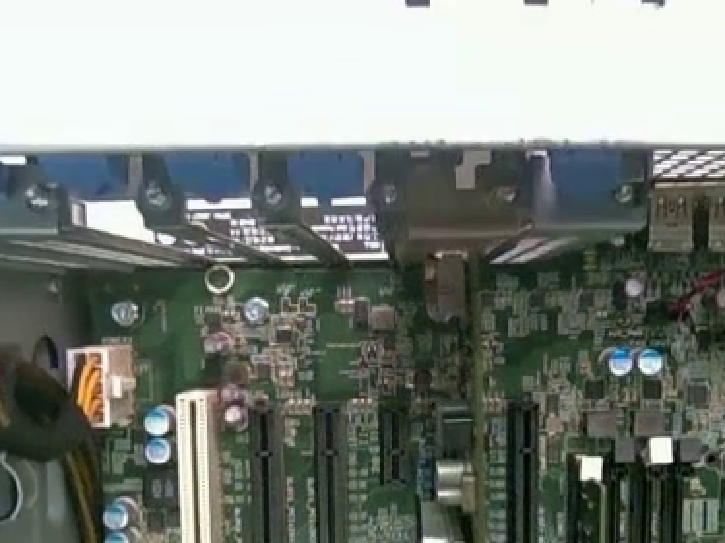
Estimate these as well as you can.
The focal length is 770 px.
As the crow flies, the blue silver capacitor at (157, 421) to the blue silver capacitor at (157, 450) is 9 mm.
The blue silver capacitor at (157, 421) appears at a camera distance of 237 mm.
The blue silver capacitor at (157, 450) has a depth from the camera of 237 mm.
